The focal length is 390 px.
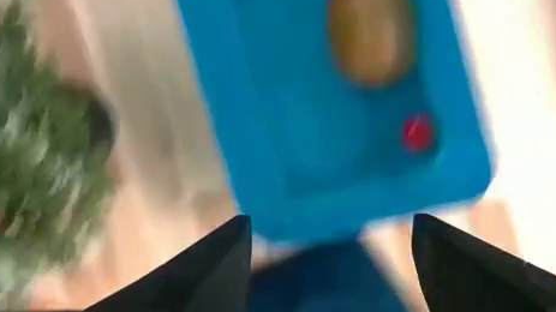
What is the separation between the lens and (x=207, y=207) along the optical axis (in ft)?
0.918

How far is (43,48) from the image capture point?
0.292 metres

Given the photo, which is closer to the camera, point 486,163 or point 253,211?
point 486,163

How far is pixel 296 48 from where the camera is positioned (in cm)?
25.0

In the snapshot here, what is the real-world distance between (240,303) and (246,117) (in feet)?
0.516

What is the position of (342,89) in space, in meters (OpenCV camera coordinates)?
(0.041, -0.042, 0.247)

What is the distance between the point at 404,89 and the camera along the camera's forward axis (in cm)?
23.7

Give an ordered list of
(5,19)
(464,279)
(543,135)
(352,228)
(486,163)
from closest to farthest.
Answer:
1. (464,279)
2. (5,19)
3. (486,163)
4. (352,228)
5. (543,135)

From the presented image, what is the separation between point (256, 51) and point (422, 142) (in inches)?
4.71

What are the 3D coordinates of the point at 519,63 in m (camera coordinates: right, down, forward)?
(0.141, -0.054, 0.220)

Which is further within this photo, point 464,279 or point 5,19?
point 5,19

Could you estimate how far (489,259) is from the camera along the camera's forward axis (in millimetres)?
73

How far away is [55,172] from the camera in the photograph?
0.515 ft

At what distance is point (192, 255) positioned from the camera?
0.262 ft

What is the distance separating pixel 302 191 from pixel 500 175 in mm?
124

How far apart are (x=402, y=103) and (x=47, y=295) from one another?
31.4cm

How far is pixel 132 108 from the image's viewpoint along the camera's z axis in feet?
0.927

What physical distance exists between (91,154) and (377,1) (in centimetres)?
15.4

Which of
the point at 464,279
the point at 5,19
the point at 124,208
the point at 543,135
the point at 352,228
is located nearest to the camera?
the point at 464,279

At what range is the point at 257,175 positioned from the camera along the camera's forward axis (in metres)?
0.227

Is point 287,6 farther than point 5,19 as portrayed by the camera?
Yes

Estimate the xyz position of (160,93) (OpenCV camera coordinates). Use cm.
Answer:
(-8.1, -4.4, 27.6)

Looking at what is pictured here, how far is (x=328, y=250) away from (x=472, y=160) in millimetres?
105
